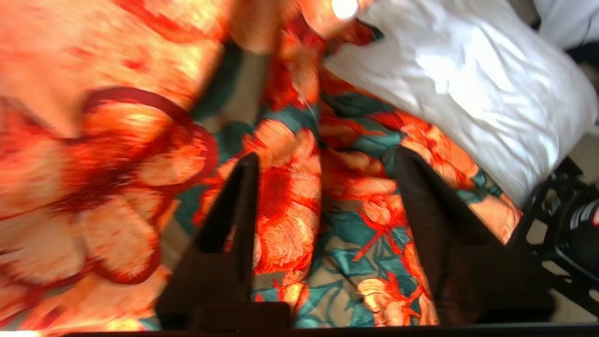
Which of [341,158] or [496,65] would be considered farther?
[496,65]

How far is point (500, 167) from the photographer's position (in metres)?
0.37

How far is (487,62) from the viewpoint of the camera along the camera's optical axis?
40.1cm

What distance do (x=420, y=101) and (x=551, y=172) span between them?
217mm

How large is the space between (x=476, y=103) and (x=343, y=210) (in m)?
0.23

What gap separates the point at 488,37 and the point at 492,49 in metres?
0.02

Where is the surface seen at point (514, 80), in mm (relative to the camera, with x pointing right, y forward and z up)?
(294, 408, 123)

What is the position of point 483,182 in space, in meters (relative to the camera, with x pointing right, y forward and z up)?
(0.213, 0.346, -0.013)

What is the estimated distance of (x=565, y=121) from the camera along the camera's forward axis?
16.71 inches

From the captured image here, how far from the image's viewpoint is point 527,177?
0.38 m

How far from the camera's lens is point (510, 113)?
39.4cm

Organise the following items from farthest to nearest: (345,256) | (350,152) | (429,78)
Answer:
1. (429,78)
2. (350,152)
3. (345,256)

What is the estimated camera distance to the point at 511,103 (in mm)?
399

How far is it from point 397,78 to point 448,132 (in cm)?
8.9

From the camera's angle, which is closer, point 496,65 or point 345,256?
point 345,256

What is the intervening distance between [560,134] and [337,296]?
396 mm

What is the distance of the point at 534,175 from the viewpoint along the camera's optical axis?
0.39m

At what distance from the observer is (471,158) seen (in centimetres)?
35.5

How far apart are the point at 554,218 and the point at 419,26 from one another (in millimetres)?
281

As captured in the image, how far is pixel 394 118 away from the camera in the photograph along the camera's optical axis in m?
0.34

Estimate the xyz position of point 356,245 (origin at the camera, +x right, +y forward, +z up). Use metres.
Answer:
(0.056, 0.291, -0.071)

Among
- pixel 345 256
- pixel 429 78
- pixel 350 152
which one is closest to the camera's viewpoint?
pixel 345 256
